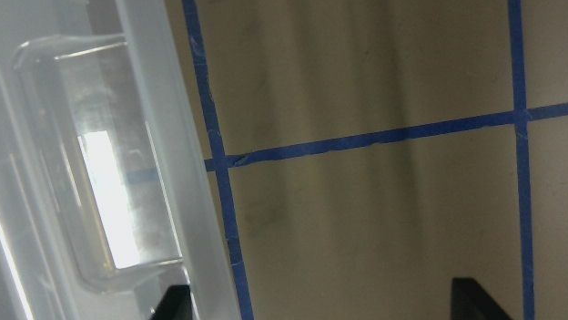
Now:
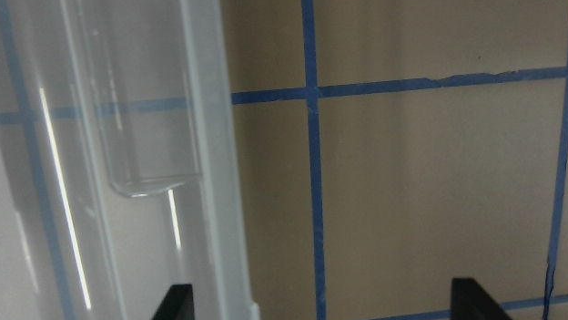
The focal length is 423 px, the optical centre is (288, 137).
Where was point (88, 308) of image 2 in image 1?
out of view
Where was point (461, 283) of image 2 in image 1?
on the gripper
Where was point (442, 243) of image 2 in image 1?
out of view
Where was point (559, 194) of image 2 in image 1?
out of view
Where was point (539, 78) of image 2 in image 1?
out of view
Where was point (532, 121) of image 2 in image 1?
out of view
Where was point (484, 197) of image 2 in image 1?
out of view
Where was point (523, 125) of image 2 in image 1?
out of view
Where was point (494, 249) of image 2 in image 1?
out of view
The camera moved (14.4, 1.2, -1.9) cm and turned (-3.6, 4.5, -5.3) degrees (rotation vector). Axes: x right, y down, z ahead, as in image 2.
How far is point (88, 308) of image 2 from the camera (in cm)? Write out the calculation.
Match in image 1: out of view, so can't triangulate
Depth by eye: about 39.1 cm
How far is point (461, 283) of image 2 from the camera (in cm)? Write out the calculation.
Match in image 1: it moves with the camera, so can't triangulate
Depth by eye: about 13.9 cm
